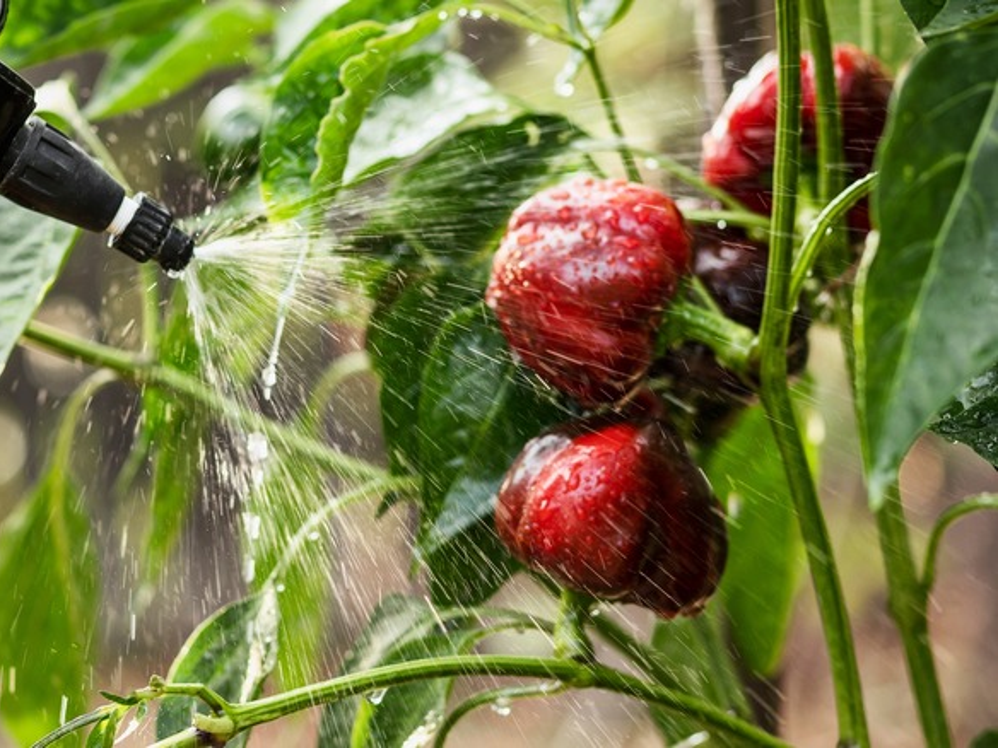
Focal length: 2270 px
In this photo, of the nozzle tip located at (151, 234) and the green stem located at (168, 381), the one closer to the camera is the nozzle tip.
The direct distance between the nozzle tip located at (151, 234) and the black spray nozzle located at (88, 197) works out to 0.017 m.
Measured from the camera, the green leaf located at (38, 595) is 0.744 m away.
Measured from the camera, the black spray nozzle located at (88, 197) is 0.516 m away.
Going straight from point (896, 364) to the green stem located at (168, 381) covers 0.304 m.
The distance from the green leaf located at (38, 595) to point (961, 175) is 0.397 m.
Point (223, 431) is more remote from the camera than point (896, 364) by 0.273 m.
